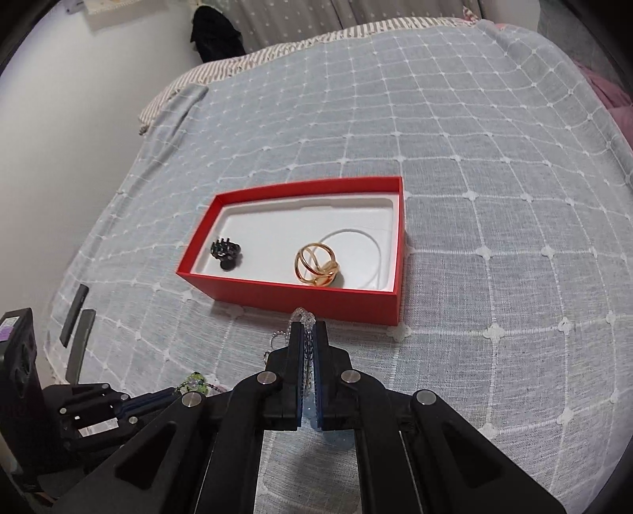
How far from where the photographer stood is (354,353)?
6.36 inches

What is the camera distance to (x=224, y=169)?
40.1 centimetres

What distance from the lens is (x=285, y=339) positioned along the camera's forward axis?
0.186 meters

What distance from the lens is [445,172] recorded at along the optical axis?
0.748 ft

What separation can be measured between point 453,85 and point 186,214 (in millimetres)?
588

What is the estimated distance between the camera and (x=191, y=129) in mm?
680

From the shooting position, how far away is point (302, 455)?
0.421 feet

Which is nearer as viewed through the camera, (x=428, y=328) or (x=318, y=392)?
(x=318, y=392)

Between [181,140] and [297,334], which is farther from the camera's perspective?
[181,140]

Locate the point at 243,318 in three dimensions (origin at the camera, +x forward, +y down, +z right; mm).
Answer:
(211, 47, -60)

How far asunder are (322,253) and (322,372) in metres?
0.107

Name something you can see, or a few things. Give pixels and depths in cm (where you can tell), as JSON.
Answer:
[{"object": "gold interlocked-hoop ring", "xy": [317, 265]}, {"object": "open red cardboard box", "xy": [301, 295], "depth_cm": 15.0}, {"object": "grey woven cover", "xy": [475, 158], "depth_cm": 22.3}]

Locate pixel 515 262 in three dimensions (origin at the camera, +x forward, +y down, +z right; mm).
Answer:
(147, -3, 171)

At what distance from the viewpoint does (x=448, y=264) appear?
172 mm

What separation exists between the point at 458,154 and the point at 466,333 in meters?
0.225

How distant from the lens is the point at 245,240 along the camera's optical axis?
20.9 cm

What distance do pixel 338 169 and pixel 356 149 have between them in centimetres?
5.2

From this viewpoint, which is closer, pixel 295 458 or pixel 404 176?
pixel 295 458
